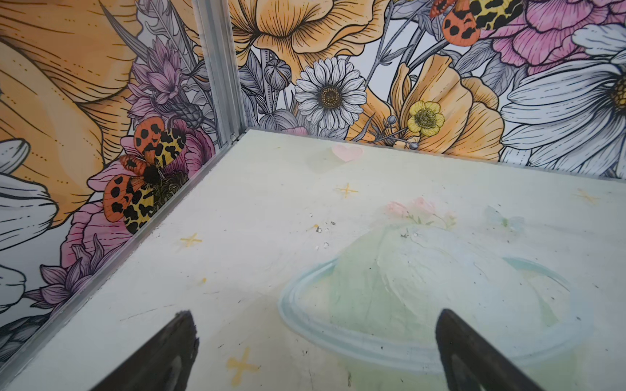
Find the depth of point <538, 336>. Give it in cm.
I'd say 20.2 cm.
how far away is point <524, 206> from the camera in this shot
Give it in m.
Looks like 0.315 m.
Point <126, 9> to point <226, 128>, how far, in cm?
22.8 cm or so.
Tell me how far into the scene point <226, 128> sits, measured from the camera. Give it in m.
Depth: 0.484 m.
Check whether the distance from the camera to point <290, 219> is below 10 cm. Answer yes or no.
no
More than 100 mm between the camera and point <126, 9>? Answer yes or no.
yes
